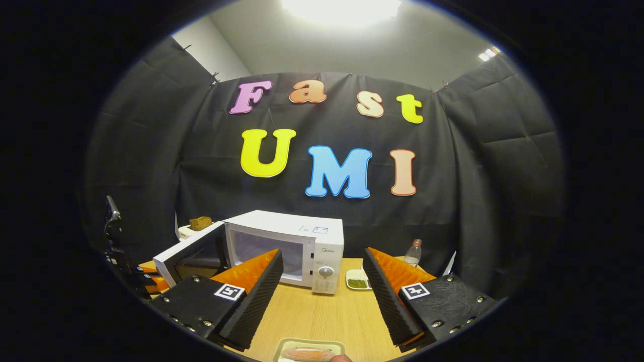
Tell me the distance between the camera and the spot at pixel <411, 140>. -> 81.0 cm from the camera.
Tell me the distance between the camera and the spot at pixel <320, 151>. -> 83.8 cm from the camera.
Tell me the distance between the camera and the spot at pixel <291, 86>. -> 86.2 cm from the camera.
